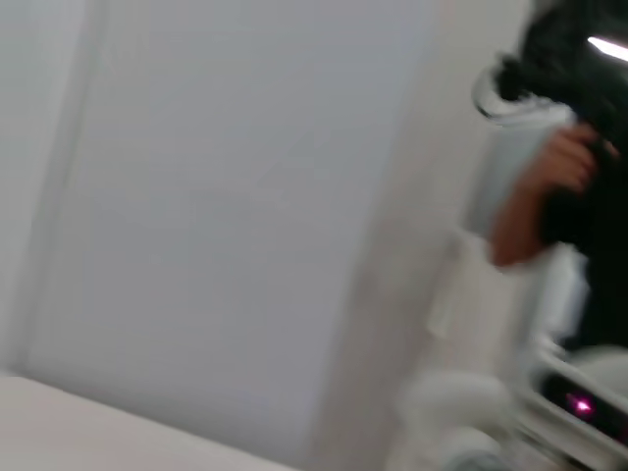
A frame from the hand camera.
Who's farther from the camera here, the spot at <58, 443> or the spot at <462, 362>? spot at <462, 362>
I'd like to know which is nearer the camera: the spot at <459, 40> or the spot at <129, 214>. spot at <129, 214>
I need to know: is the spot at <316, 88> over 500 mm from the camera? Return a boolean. true
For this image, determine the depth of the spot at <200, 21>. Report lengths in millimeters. 709
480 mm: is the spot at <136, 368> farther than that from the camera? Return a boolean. true
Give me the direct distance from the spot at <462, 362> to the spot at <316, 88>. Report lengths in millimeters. 981
